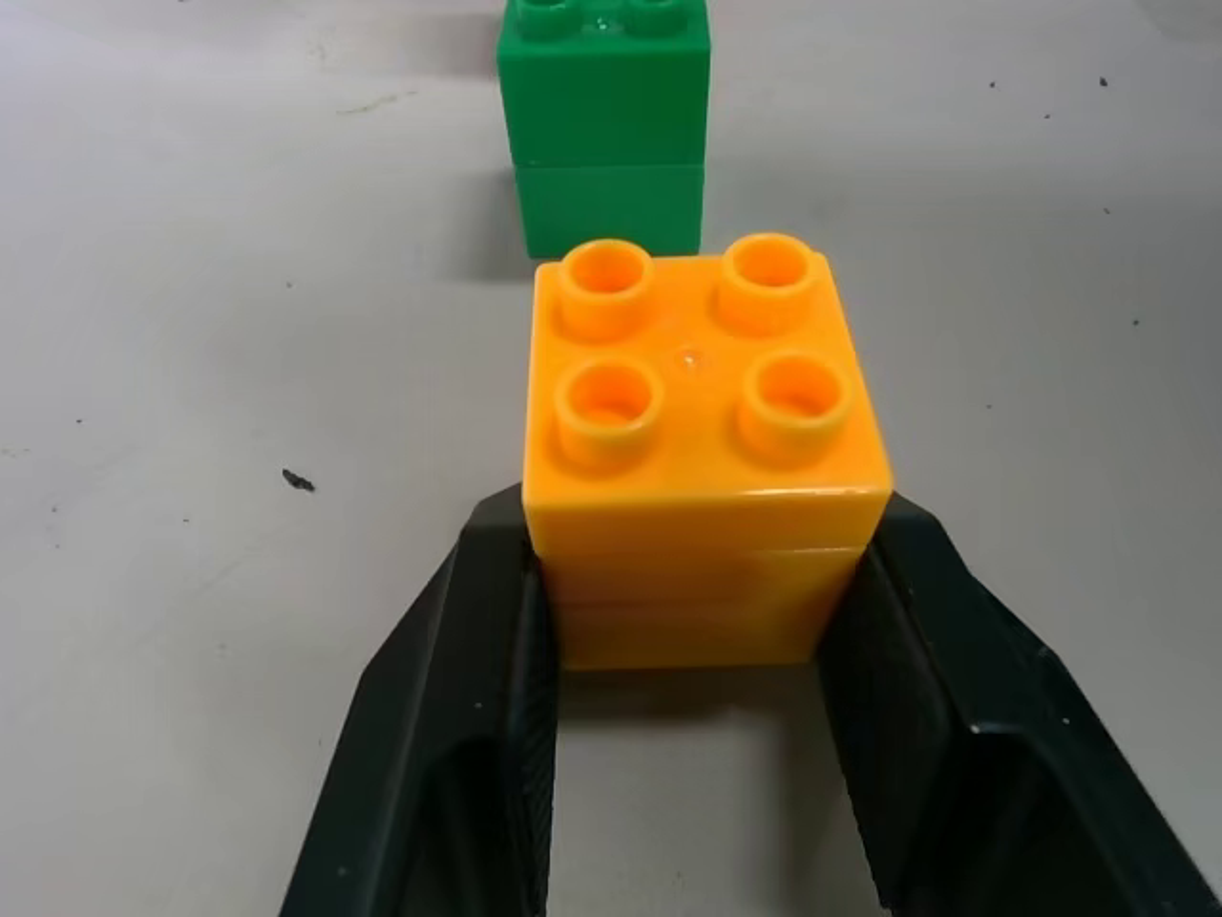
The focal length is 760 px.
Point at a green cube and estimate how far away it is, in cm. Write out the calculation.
Location: (604, 77)
Edges: (501, 84), (707, 84)
Span in pixels = 707 - 501 = 206 px
Real span ≈ 2.9 cm
Depth = focal length × real span / span in pixels = 760 × 2.9 / 206 = 10.7 cm
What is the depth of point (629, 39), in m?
0.10
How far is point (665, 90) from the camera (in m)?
0.11
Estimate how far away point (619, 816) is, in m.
0.08
